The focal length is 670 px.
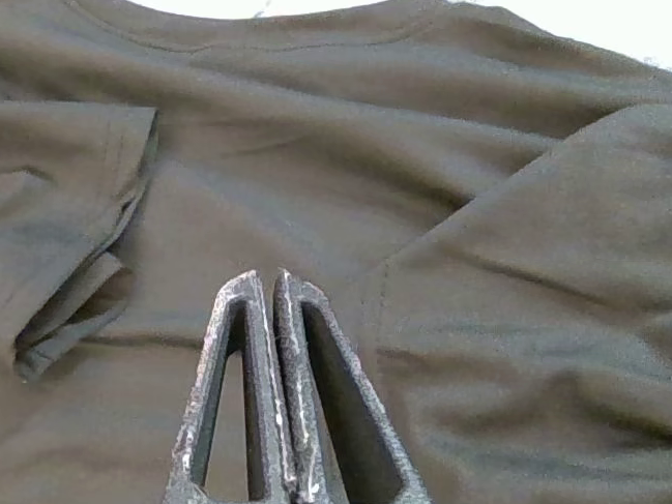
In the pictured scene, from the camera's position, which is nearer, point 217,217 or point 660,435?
point 660,435

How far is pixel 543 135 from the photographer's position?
0.865 feet

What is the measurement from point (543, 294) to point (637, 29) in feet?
0.389

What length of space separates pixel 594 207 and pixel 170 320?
0.149 m

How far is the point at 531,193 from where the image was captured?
9.43 inches

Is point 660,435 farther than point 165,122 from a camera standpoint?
No

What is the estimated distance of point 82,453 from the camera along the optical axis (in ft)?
0.731

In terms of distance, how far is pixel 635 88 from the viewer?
26.0cm

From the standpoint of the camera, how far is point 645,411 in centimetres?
20.2

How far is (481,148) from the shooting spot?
25.6cm

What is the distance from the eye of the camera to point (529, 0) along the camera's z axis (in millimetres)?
294

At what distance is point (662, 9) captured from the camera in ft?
0.928

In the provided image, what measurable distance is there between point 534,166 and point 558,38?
0.199ft

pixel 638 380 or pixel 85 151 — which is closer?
pixel 638 380

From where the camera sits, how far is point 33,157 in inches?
10.68

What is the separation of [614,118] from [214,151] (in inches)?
5.73

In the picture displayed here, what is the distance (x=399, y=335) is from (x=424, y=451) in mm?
39

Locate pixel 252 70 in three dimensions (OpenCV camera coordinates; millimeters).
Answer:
(-38, -78, 293)

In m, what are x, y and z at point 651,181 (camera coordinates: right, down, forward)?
(0.098, -0.022, 0.234)

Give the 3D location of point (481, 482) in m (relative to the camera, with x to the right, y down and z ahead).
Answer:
(0.041, 0.068, 0.200)

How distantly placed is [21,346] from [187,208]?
3.32 inches
